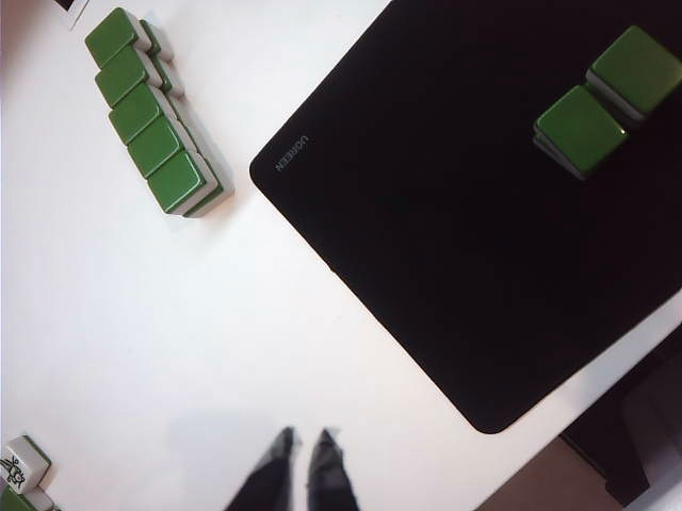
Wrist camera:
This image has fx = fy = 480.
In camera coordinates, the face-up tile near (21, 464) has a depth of 47 cm.
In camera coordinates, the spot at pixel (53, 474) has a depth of 48 cm.
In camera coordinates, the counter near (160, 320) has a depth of 44 cm.
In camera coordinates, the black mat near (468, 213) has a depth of 35 cm.
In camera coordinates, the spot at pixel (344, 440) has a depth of 39 cm.
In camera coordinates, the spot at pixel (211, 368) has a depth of 43 cm.
